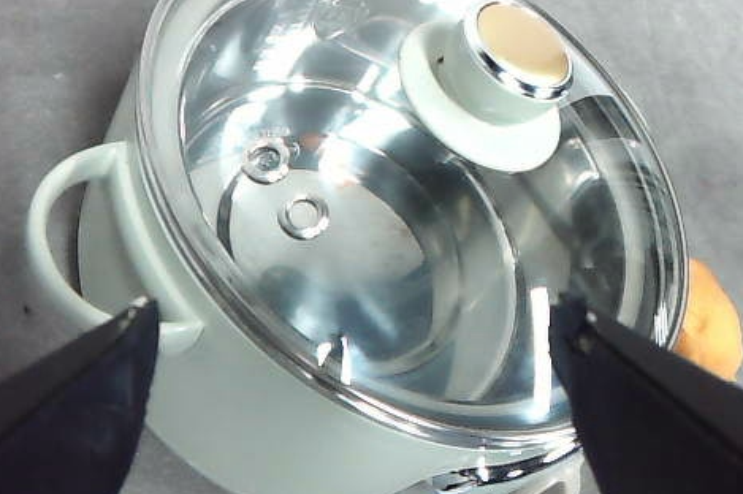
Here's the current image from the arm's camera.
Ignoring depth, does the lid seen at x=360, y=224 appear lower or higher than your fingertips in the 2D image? Higher.
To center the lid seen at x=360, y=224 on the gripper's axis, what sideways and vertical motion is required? 0.1 inches right / 3.8 inches down.
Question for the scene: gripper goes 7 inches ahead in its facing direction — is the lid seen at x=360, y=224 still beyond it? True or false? True.
